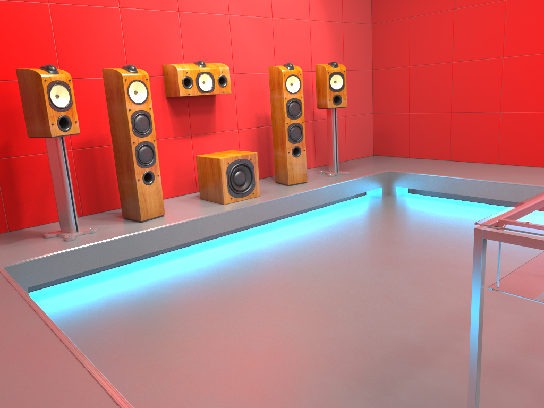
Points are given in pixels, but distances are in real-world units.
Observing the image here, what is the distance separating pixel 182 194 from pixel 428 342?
103 inches

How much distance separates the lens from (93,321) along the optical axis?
238 centimetres

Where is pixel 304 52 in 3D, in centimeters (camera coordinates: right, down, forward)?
(32, -153, 476)

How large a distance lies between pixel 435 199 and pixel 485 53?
148 cm

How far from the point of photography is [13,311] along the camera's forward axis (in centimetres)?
196

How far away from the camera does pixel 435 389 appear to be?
169 centimetres

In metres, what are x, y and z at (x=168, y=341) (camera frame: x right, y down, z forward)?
(-0.47, 0.62, 2.14)

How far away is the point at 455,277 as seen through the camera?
2.63 metres

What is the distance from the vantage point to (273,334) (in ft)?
7.00

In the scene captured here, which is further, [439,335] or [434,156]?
[434,156]

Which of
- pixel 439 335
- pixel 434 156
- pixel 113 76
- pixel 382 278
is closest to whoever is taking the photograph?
pixel 439 335

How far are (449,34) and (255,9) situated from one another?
6.44 feet

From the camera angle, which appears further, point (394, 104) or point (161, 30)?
point (394, 104)

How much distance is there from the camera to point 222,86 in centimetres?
391

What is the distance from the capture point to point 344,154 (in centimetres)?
537

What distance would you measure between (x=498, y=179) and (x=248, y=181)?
2075 millimetres

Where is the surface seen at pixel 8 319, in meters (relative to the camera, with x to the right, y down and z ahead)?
(-1.06, 0.46, 1.89)

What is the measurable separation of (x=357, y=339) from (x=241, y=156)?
1.98 metres

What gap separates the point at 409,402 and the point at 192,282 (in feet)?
5.00

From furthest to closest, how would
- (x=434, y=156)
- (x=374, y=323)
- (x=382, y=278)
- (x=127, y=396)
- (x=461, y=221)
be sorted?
(x=434, y=156), (x=461, y=221), (x=382, y=278), (x=374, y=323), (x=127, y=396)

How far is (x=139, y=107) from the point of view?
3.14 meters

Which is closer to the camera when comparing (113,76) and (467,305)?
(467,305)

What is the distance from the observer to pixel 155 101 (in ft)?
12.4
